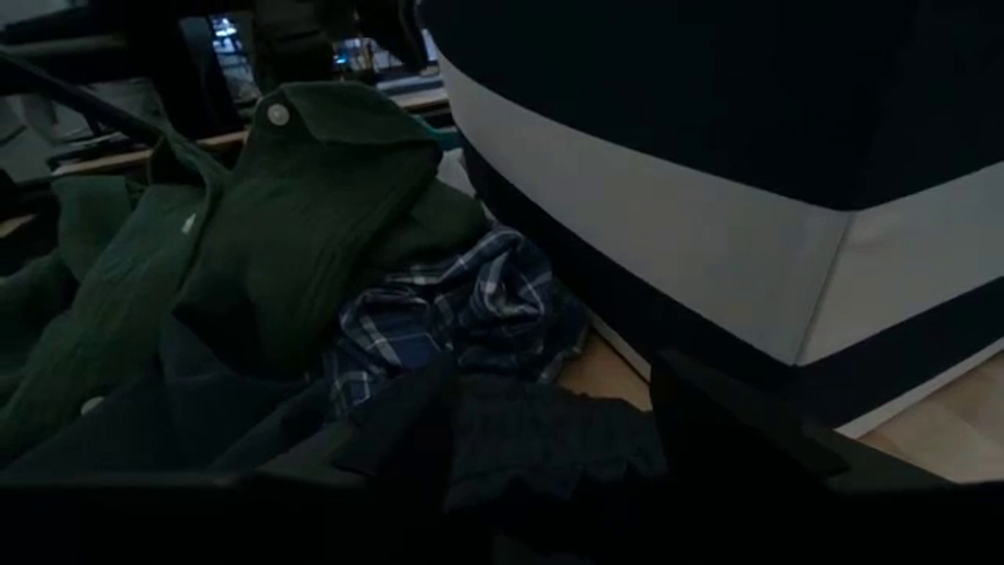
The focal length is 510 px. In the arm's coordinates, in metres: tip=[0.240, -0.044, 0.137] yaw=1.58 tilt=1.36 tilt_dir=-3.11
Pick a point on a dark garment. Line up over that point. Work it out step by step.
Dark garment: pixel (534, 448)
Where the gripper would land: (562, 559)
Gap right in the image ≈ -0.006 m
Gap up in the image ≈ 0.025 m
Image right, in the arm's axes = (cos(yaw), sin(yaw)) = (cos(1.58), sin(1.58)) = (-0.009, 1.000)
Image up, in the arm's axes = (-sin(yaw), cos(yaw)) = (-1.000, -0.009)
Move = gap right * image right + gap up * image up = -0.006 * (-0.009, 1.000) + 0.025 * (-1.000, -0.009) = (-0.025, -0.006) m
Goal = tip + move = (0.240, -0.044) + (-0.025, -0.006) = (0.215, -0.050) m
Distance to move = sqrt((-0.025)^2 + (-0.006)^2) = 0.026 m
Lined up before the move (within 0.02 m)? 0.026 >= 0.02, so no
